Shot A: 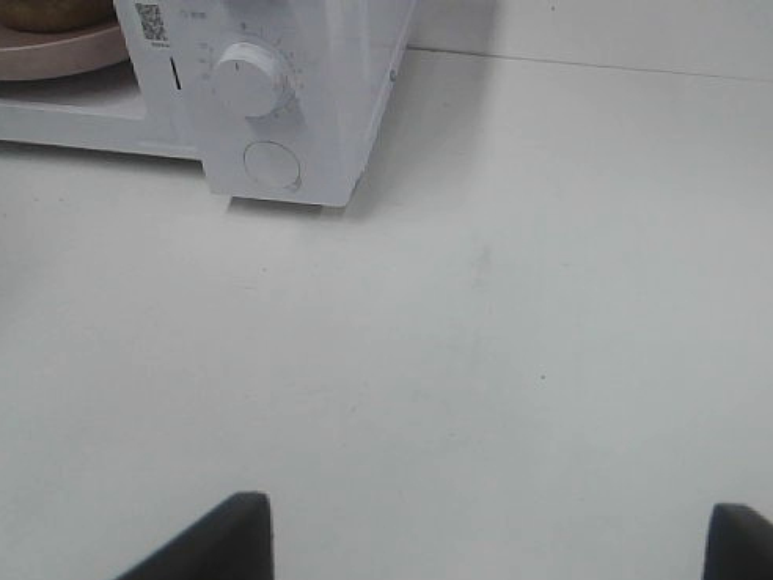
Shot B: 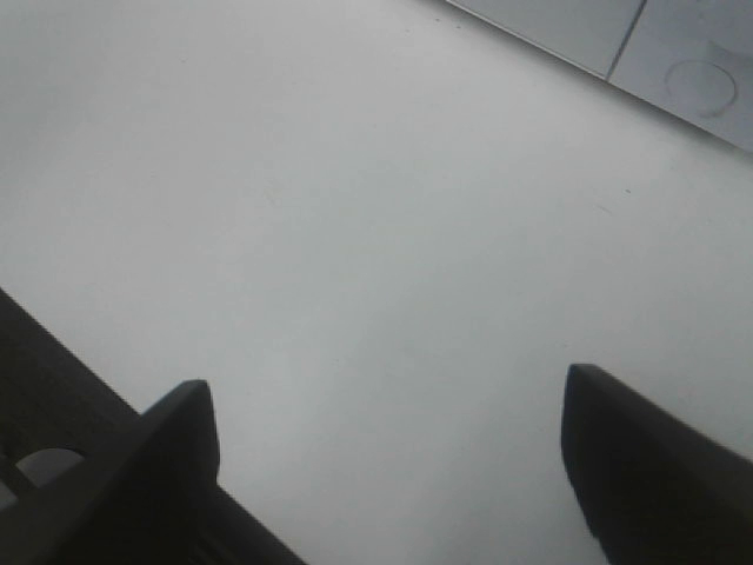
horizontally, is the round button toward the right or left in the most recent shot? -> right
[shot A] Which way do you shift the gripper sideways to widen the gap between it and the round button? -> right
